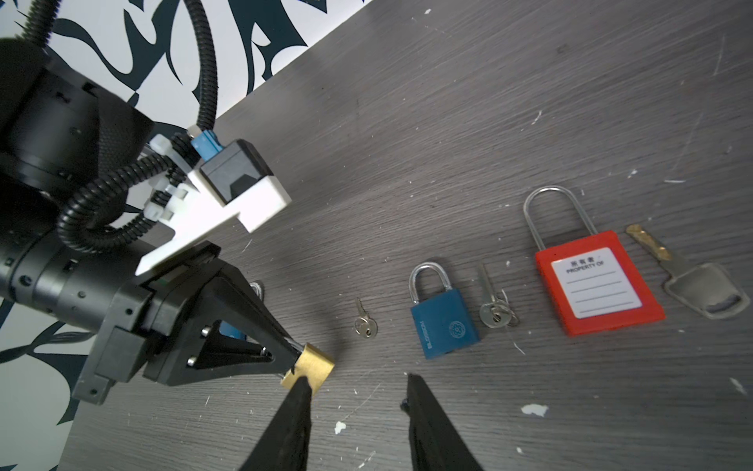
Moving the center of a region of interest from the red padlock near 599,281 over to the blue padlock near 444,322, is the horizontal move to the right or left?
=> left
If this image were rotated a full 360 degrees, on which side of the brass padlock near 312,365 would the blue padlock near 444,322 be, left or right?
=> right
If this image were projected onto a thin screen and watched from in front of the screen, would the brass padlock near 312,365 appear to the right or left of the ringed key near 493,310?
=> left
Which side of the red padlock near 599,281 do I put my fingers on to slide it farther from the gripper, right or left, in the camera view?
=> left
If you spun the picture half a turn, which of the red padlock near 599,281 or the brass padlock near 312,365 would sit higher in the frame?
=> the brass padlock
